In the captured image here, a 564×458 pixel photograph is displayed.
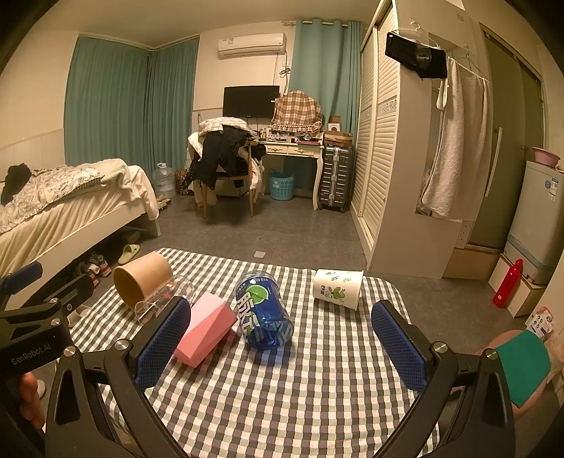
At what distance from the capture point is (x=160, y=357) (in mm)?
71

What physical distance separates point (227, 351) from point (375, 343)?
8.91 inches

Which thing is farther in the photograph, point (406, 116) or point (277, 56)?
point (277, 56)

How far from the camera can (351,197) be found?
2.48 meters

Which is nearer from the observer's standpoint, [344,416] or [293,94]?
[344,416]

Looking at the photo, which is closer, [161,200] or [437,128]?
[437,128]

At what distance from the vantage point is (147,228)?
156.9 centimetres

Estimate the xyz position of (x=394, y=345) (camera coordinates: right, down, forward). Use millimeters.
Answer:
(51, 49, 80)

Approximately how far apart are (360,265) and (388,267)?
0.21 meters

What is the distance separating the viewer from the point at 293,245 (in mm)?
1671

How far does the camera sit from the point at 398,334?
0.255 ft

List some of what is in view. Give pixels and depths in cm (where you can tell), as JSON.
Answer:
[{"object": "pink cup", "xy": [206, 329], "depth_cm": 24.8}, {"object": "red bottle", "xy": [508, 284]}, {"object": "blue cup", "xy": [264, 310], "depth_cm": 27.1}]

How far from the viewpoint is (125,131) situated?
94.39 inches

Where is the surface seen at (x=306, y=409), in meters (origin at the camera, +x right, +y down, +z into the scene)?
(0.029, 0.207, 0.199)

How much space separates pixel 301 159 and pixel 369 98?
1104mm

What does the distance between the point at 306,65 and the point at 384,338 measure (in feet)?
9.70

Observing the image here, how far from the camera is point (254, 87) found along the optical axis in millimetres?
2268

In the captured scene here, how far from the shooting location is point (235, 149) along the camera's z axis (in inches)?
58.46
